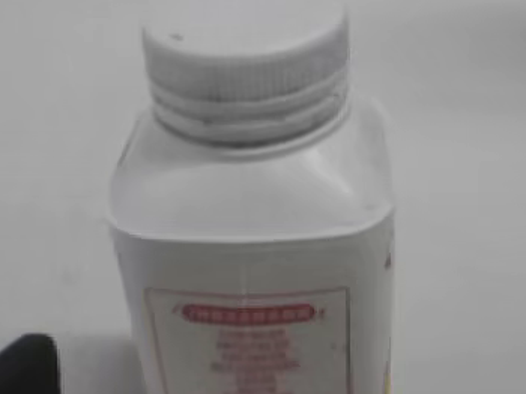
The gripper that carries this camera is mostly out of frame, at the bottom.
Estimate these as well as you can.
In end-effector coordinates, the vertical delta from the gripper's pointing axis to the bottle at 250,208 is 0.021 m up.
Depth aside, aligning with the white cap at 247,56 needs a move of 0.010 m left and 0.048 m up.
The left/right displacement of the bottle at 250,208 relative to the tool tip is 0.009 m left.
